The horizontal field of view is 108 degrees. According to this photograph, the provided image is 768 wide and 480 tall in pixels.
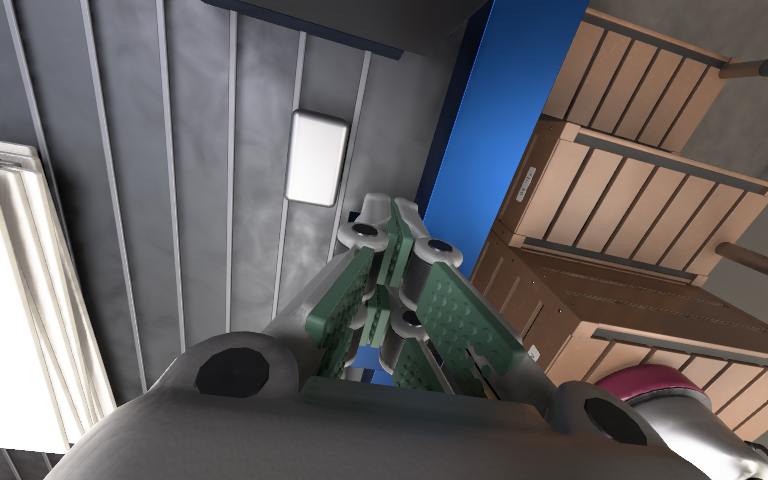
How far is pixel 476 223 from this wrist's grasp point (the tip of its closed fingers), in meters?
0.21

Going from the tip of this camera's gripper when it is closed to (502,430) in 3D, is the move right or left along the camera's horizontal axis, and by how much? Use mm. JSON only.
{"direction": "right", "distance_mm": 17}

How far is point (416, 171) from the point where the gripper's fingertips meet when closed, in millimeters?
251

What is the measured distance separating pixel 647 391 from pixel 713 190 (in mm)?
460

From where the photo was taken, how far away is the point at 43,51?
288 mm

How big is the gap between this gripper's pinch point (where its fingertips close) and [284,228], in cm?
27.9

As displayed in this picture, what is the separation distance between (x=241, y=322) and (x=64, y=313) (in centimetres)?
21.1

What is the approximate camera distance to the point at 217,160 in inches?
13.42

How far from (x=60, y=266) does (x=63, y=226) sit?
5.3 centimetres

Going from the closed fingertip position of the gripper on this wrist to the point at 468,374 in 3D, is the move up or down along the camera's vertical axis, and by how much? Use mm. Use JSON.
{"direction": "down", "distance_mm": 23}

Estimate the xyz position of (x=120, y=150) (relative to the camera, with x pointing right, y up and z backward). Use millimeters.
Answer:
(-311, 105, -331)

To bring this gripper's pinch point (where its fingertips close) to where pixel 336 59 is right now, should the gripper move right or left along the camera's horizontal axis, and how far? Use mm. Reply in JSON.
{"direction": "left", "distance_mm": 49}

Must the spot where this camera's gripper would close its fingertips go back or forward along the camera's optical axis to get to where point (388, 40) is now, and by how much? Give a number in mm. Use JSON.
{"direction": "forward", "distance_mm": 101}

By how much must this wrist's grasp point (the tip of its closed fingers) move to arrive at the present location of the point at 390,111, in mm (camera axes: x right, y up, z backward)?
(9, 157, -197)

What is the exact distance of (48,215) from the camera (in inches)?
12.52

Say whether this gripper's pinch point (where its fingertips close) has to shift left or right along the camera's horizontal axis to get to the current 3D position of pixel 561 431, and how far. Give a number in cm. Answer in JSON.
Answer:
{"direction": "right", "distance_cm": 2.7}

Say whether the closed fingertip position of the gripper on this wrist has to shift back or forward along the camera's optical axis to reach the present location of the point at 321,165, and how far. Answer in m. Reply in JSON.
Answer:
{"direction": "forward", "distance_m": 0.178}

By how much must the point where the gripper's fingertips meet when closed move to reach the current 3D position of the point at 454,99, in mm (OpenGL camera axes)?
(73, 150, -154)

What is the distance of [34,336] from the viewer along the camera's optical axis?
13.82 inches

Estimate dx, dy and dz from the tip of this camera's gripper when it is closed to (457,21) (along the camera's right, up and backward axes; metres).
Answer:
(0.041, 0.126, -0.022)
